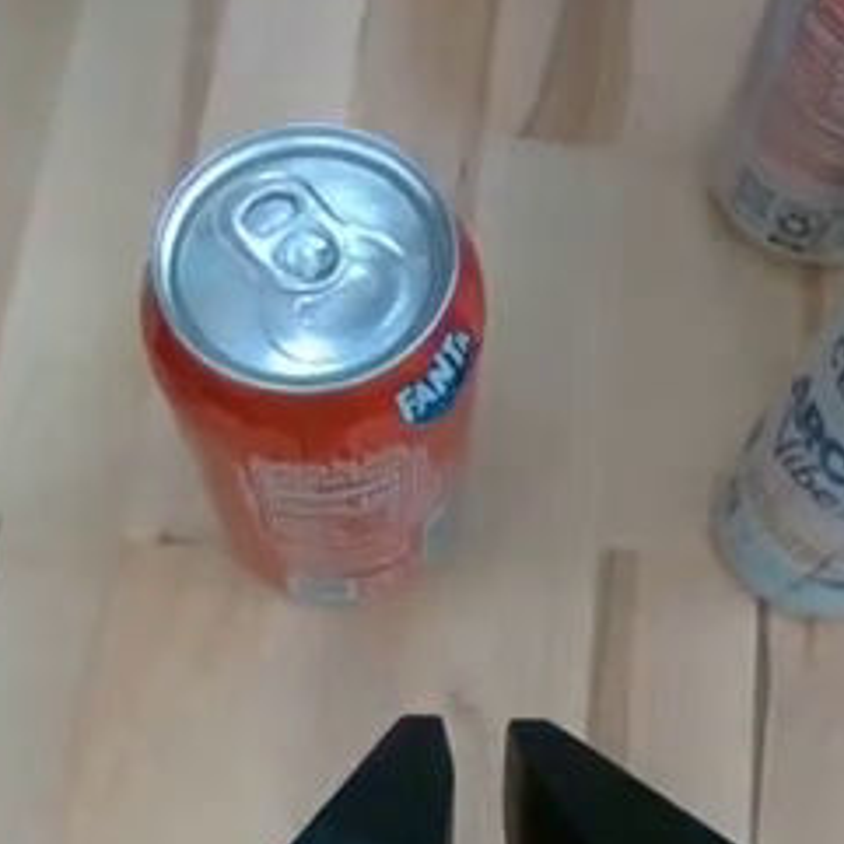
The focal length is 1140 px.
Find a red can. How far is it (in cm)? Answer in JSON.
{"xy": [316, 281], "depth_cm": 20.0}
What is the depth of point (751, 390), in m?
0.324
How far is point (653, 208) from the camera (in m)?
0.341
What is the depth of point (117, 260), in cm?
33.7
